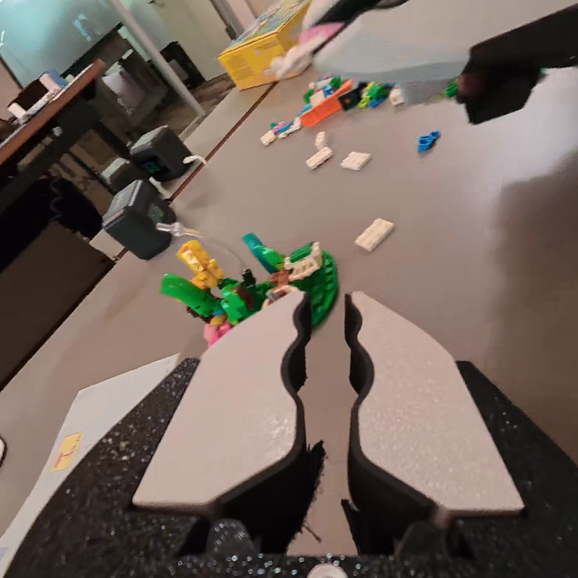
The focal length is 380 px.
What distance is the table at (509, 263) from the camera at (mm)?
Approx. 189 mm.
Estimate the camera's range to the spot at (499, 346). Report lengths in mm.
Approx. 164 mm.
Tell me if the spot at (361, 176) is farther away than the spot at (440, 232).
Yes.
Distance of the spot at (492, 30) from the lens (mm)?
Approx. 131 mm.
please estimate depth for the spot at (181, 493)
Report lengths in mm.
Approx. 64 mm.
